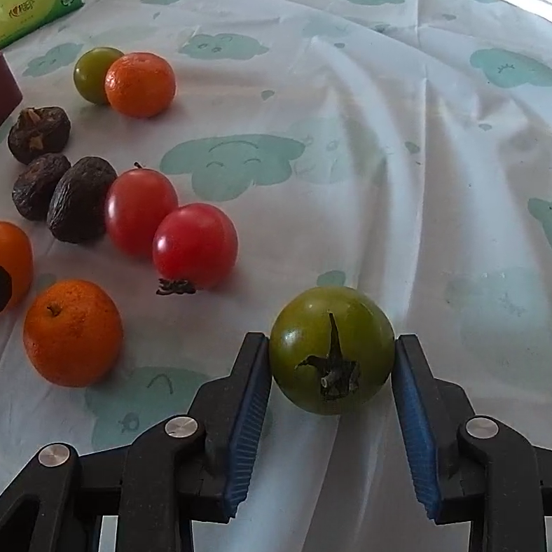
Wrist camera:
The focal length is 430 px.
Sorting the green tomato @ x=333, y=339 and the dark brown rough-skinned fruit @ x=76, y=212 by pixel x in descending order, which comes first, the green tomato @ x=333, y=339 or the dark brown rough-skinned fruit @ x=76, y=212? the green tomato
If the photo were rotated 180 degrees, which side of the dark brown rough-skinned fruit @ x=76, y=212 would the green tomato @ x=333, y=339 be on, left or right? left
If the two objects were actually the same size, which would look bigger in the image, the green tomato @ x=333, y=339 or the dark brown rough-skinned fruit @ x=76, y=212? the green tomato
